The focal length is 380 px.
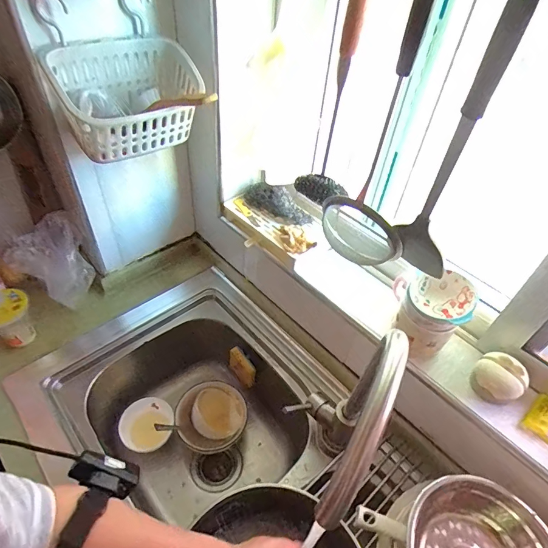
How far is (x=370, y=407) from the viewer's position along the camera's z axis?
32.2 centimetres

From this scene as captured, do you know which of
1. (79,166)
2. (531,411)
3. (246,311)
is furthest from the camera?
(246,311)

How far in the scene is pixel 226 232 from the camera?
3.546ft

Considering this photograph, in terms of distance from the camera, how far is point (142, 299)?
865 millimetres

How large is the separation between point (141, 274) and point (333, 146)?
0.521 metres

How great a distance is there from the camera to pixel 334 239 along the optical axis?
597 millimetres

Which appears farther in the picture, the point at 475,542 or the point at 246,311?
the point at 246,311

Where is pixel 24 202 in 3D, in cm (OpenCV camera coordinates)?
(-54.9, -15.9, 83.7)

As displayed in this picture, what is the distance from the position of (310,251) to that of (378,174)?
0.619 ft

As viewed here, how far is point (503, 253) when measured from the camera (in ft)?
1.682

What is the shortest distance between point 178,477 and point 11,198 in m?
0.695

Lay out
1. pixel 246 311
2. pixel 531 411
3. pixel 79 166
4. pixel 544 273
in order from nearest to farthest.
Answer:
pixel 544 273 < pixel 531 411 < pixel 79 166 < pixel 246 311

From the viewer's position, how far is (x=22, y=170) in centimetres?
74.6

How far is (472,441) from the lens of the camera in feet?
1.975

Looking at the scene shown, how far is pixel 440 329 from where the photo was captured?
0.539 meters

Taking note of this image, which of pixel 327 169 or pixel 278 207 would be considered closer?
pixel 327 169

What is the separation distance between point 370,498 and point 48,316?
2.350 feet

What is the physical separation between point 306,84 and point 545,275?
1.456 ft

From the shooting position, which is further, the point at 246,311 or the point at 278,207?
the point at 246,311

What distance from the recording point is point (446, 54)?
1.703ft

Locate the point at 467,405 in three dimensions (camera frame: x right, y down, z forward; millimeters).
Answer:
(286, 194, 561)

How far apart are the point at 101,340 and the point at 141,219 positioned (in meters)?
0.286

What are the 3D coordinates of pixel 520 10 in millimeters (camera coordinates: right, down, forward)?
(207, -221, 318)
